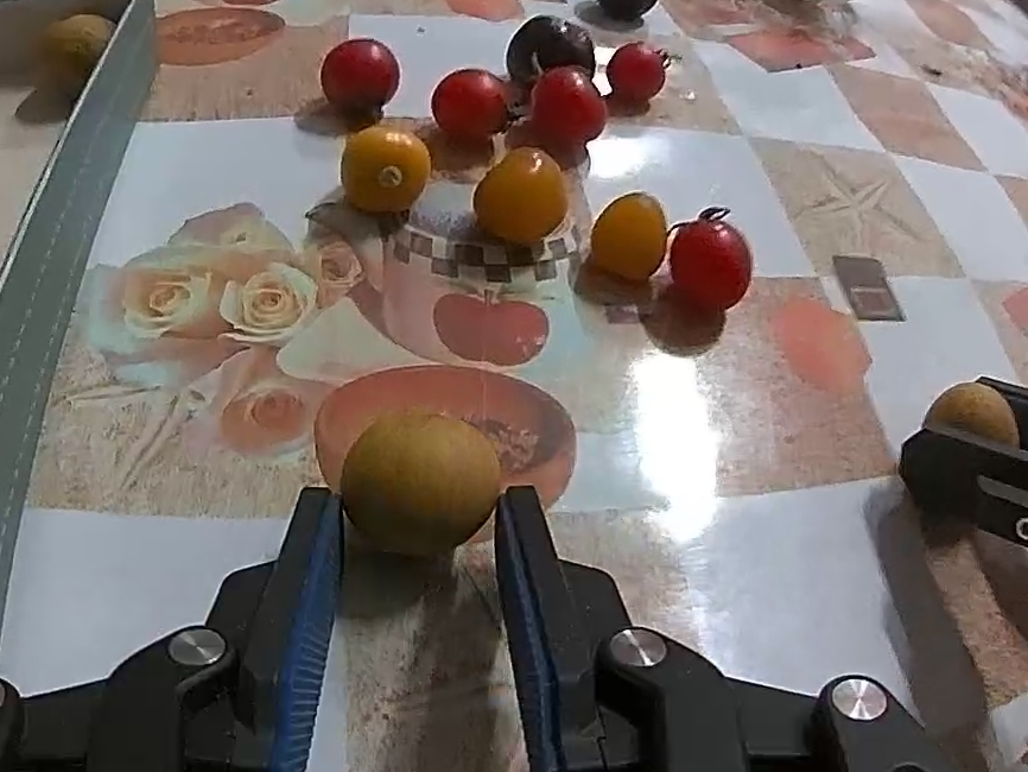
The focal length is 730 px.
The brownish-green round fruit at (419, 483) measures 2.5 cm across.
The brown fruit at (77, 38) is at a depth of 18.6 cm.
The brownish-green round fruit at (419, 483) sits 11.0 cm from the camera.
